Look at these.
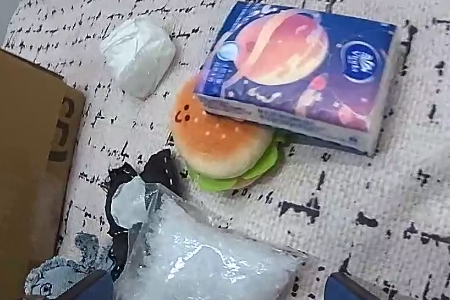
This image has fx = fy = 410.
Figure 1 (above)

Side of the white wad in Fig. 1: left.
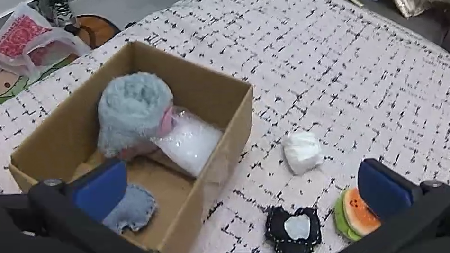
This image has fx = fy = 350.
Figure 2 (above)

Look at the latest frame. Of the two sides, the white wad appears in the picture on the right.
